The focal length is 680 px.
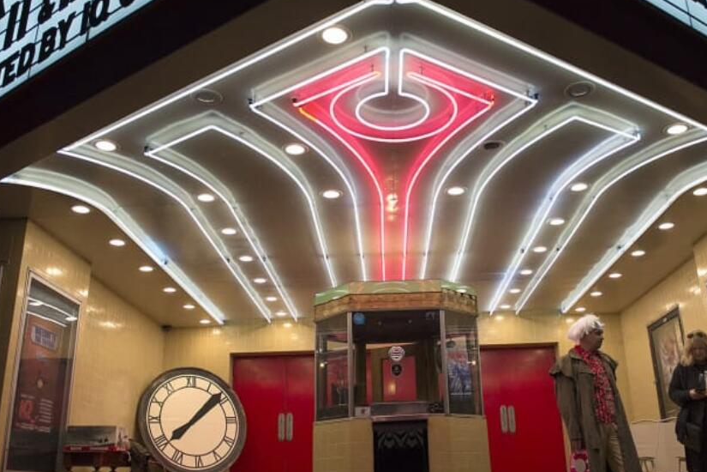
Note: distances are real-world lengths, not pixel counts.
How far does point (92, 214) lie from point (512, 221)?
4.14 meters

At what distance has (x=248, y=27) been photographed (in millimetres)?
3688

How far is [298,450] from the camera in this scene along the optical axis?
10.8 meters

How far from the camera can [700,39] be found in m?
4.25

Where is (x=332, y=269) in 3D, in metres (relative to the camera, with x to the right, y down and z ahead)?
(-0.25, 0.42, 8.62)

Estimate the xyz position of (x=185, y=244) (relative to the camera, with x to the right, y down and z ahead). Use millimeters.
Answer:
(-1825, 89, 7526)

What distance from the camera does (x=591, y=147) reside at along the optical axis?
5375 millimetres

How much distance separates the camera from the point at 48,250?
7.05 m

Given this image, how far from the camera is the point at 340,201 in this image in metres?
6.47

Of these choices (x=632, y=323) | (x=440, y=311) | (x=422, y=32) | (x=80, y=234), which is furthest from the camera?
(x=632, y=323)

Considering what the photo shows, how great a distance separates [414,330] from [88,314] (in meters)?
4.40

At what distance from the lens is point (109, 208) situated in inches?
253

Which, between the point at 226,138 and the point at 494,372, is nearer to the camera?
the point at 226,138

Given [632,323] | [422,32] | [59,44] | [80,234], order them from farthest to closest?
[632,323]
[80,234]
[59,44]
[422,32]

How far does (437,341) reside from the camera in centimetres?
594

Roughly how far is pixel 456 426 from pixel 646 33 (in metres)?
3.33

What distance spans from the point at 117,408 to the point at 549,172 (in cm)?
658

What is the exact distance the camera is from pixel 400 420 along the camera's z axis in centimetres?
555

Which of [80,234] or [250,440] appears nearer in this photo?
[80,234]

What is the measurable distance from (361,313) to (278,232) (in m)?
1.66

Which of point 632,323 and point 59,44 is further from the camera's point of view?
point 632,323

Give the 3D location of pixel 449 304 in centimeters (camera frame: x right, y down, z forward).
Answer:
(86, 61, 602)

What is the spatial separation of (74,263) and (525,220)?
194 inches
